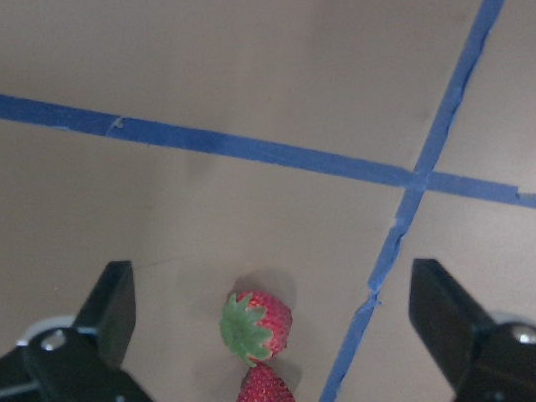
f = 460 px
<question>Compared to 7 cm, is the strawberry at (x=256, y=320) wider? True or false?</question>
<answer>False.</answer>
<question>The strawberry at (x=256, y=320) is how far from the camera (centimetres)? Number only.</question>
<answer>20.2</answer>
